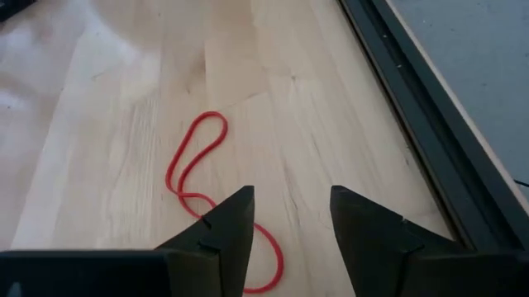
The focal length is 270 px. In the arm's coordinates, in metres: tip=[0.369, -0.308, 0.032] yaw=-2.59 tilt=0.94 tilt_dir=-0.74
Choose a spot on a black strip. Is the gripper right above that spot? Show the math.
Black strip: at (488, 219)
Spot straight below the gripper: (313, 222)
Offset right in the picture ~ 0.074 m
Offset up in the picture ~ -0.009 m
Picture right, in the arm's axes = (cos(yaw), sin(yaw)) = (cos(-2.59), sin(-2.59)) = (-0.852, -0.524)
Picture up, in the arm's axes = (-sin(yaw), cos(yaw)) = (0.524, -0.852)
Move = offset right * picture right + offset up * picture up = 0.074 * (-0.852, -0.524) + (-0.009) * (0.524, -0.852) = (-0.068, -0.031) m
Goal = tip + move = (0.369, -0.308) + (-0.068, -0.031) = (0.301, -0.339) m
Length of the move = sqrt((-0.068)**2 + (-0.031)**2) = 0.075 m
Lined up (within 0.02 m)? 0.075 >= 0.02, so no
